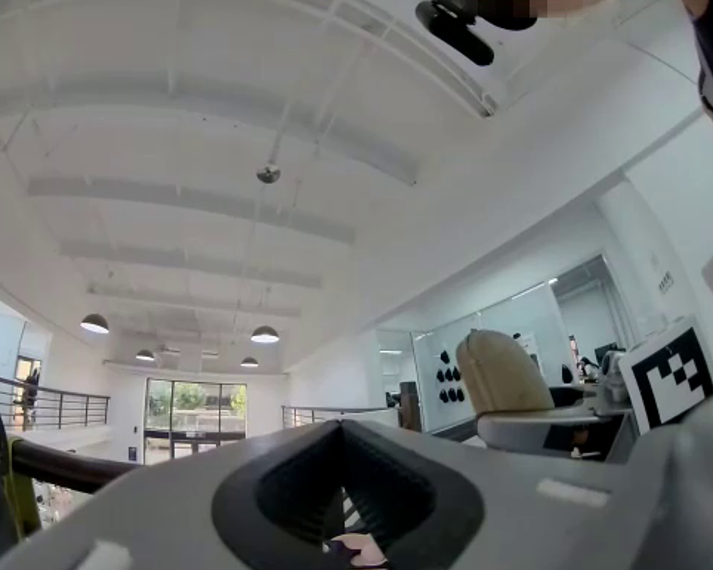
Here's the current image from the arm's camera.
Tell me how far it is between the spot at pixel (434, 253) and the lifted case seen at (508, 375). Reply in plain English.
Straight-line distance, the spot at pixel (434, 253) to the lifted case seen at (508, 375): 2.47 m.
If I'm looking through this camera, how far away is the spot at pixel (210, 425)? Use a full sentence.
From the lens, the spot at pixel (210, 425) is about 5.17 m away.
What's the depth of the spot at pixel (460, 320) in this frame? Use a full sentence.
Seen from the camera, the spot at pixel (460, 320) lies at a depth of 4.22 m.
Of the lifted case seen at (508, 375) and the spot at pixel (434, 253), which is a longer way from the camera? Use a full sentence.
Between the lifted case seen at (508, 375) and the spot at pixel (434, 253), the one lying at greater depth is the spot at pixel (434, 253).
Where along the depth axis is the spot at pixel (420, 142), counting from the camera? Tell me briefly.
The depth of the spot at pixel (420, 142) is 2.48 m.
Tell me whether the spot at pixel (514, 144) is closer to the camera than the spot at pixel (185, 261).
Yes
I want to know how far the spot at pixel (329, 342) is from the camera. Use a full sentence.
Seen from the camera, the spot at pixel (329, 342) lies at a depth of 4.46 m.
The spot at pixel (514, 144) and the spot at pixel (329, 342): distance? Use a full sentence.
The spot at pixel (329, 342) lies at a distance from the spot at pixel (514, 144) of about 4.25 m.
